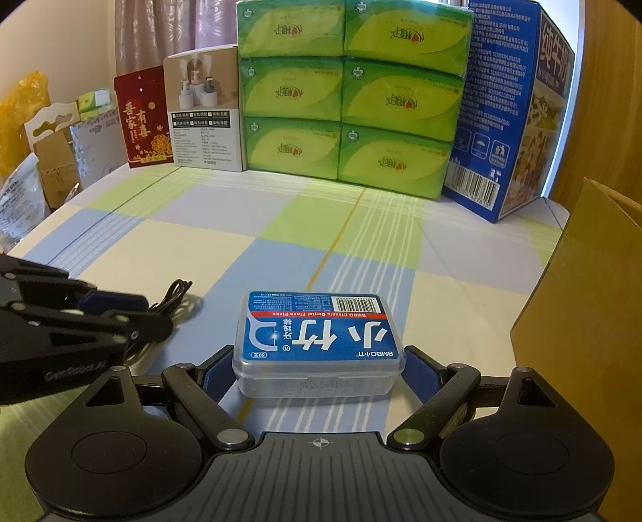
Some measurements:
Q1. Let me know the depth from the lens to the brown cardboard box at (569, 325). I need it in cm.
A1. Close to 11.7 centimeters.

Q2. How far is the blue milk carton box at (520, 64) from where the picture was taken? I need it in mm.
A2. The depth is 196 millimeters.

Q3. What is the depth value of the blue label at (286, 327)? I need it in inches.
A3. 5.2 inches.

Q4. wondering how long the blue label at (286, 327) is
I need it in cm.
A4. I'd guess 6.7 centimeters.

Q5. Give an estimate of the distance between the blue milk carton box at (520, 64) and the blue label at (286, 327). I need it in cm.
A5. Just about 33.3 centimeters.

